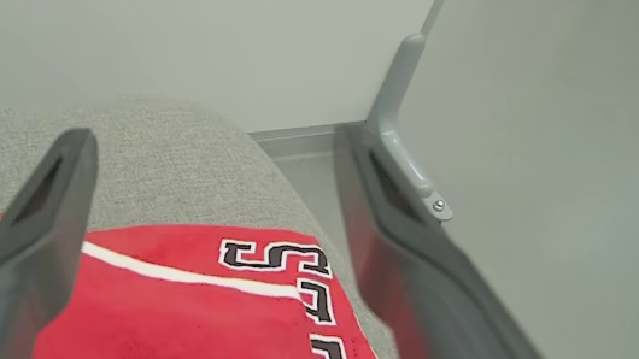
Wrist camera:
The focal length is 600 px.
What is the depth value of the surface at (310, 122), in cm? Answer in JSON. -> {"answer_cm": 93.3}
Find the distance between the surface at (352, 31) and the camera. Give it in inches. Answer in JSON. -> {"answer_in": 33.2}
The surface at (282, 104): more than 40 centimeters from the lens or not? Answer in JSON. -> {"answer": true}
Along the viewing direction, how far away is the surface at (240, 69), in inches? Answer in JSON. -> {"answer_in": 31.0}
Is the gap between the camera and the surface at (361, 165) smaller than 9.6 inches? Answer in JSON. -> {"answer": true}
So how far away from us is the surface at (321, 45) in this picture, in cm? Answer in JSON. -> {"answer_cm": 83.1}
